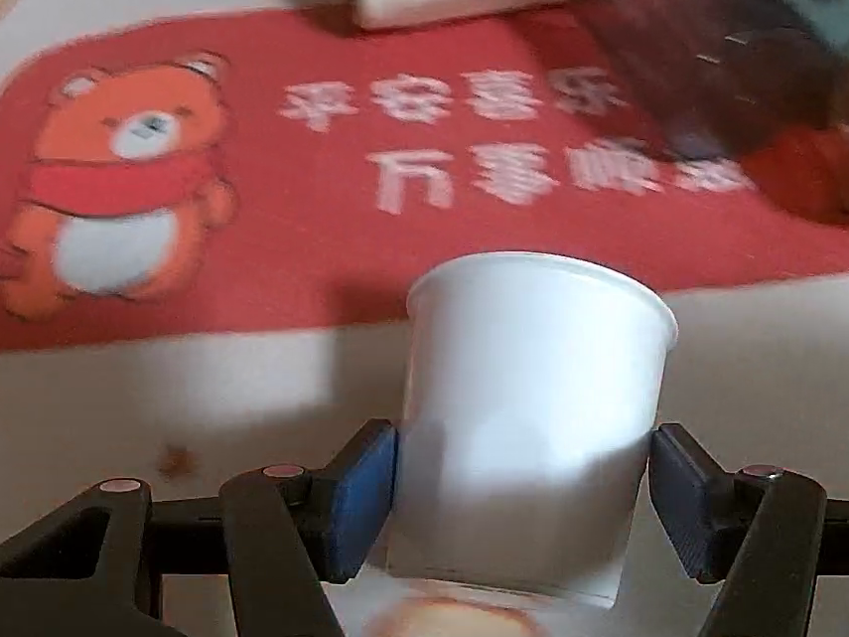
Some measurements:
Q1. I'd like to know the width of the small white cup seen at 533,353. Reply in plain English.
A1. Just about 4.6 cm.

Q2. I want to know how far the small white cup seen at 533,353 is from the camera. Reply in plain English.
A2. Its depth is about 13.2 cm.

